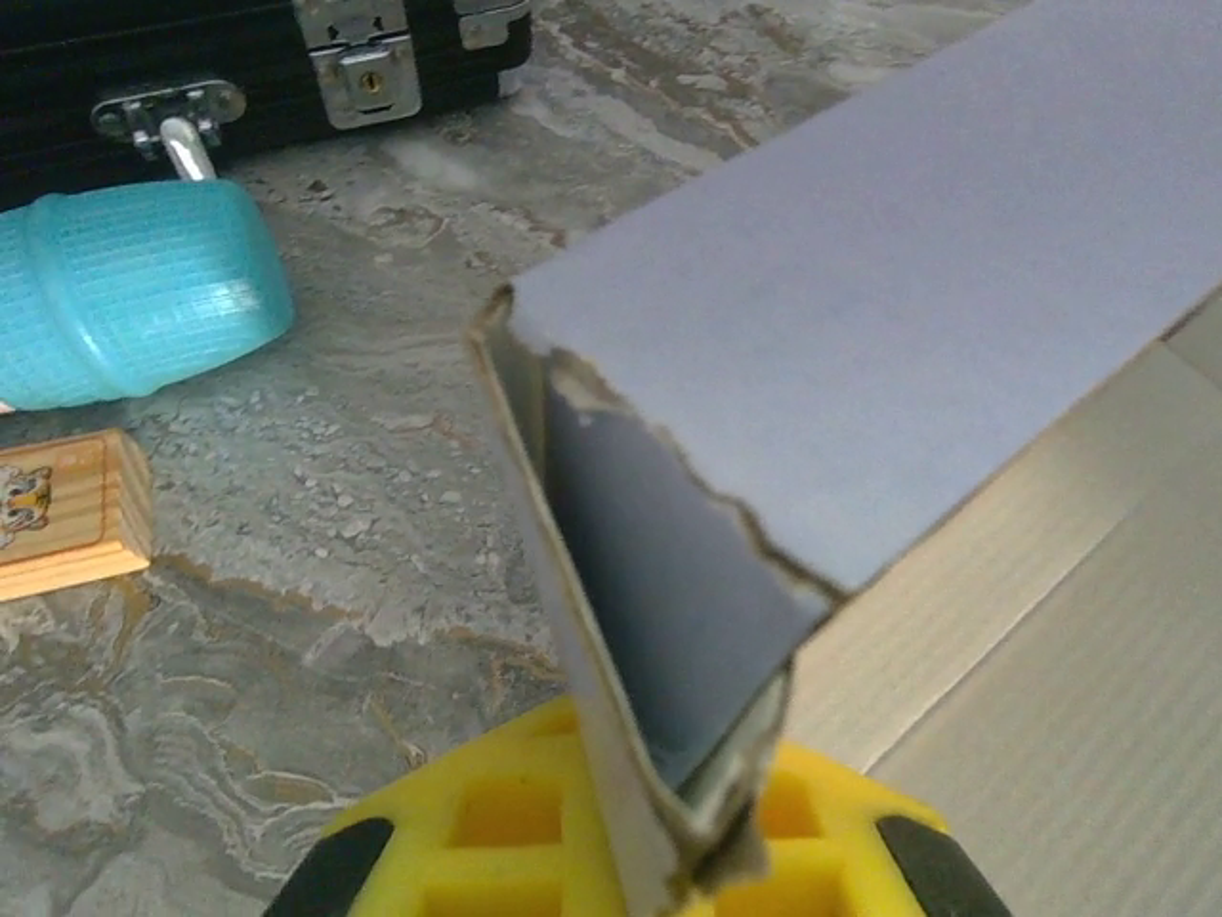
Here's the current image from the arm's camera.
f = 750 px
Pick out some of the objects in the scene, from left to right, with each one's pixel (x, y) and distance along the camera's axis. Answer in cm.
wooden block: [75, 511]; 15.5 cm
black case: [86, 86]; 17.8 cm
turquoise plastic bottle: [125, 291]; 15.3 cm

